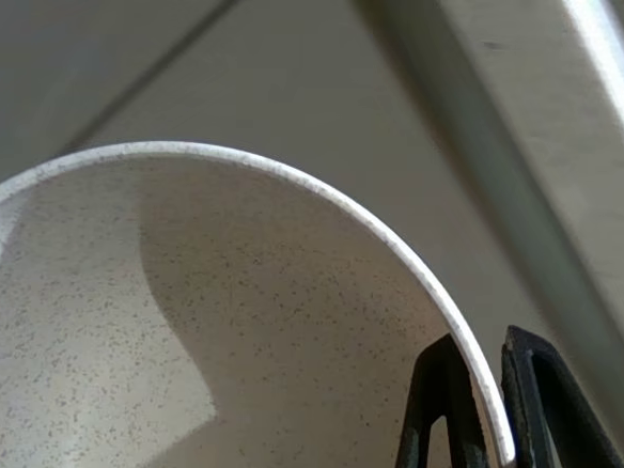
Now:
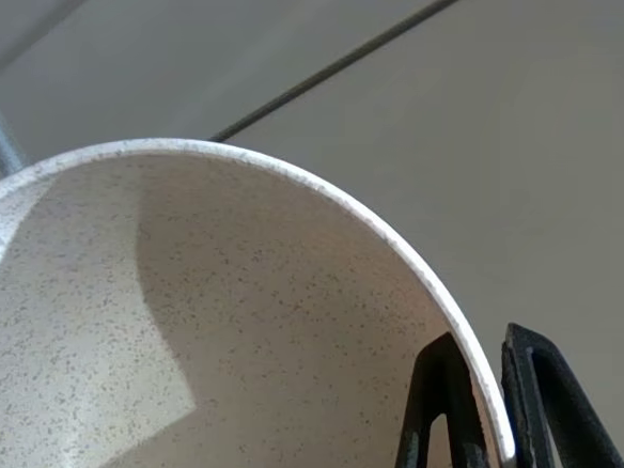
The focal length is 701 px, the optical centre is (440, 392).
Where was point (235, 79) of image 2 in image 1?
[26, 157]
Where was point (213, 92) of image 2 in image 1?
[14, 167]
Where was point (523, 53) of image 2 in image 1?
[202, 120]
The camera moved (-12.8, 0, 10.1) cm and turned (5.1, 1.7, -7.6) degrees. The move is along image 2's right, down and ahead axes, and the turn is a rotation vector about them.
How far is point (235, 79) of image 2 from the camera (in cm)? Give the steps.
Same point in image 1: (26, 157)
Lens distortion: small
Corrected for the turn = (26, 157) rotated by (-5.1, -1.7, 7.6) degrees = (41, 168)
Shift in x = 41 - 235 = -194 px
Pixels from centre = 41 - 440 = -399 px
Depth = (focal length * move right - pixels from centre * move ahead) / shift = (701 * (-12.8) - (-399) * 10.1) / (-194) = (-8972.8 - (-4029.9)) / (-194) = -4942.9 / (-194) = 25.5 cm
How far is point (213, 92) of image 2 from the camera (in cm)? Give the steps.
Same point in image 1: (14, 167)
Lens distortion: small
Corrected for the turn = (14, 167) rotated by (-5.1, -1.7, 7.6) degrees = (27, 176)
Shift in x = 27 - 213 = -186 px
Pixels from centre = 27 - 440 = -413 px
Depth = (focal length * move right - pixels from centre * move ahead) / shift = (701 * (-12.8) - (-413) * 10.1) / (-186) = (-8972.8 - (-4171.3)) / (-186) = -4801.5 / (-186) = 25.8 cm
